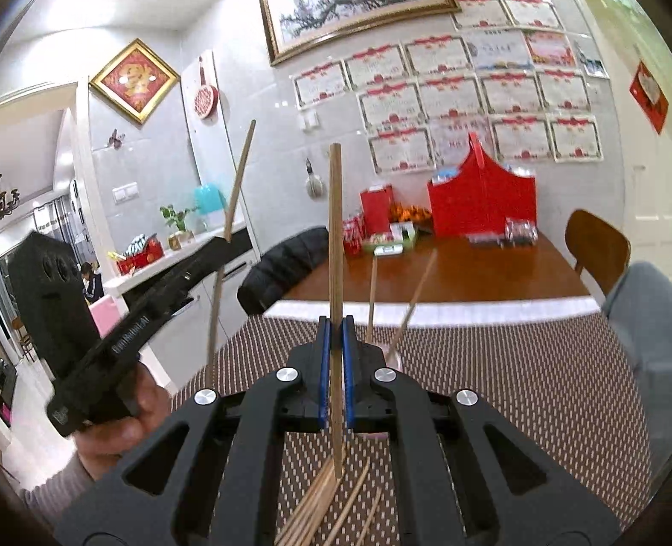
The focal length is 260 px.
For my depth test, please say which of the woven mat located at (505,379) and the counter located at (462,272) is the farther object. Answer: The counter.
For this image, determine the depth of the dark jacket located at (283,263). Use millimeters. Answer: About 911 mm.
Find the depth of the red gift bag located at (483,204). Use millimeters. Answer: About 789 mm.
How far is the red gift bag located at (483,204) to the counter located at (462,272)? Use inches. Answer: About 12.8 in.
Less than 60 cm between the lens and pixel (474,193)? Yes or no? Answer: No.
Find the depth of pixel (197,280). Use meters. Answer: About 0.151 m.
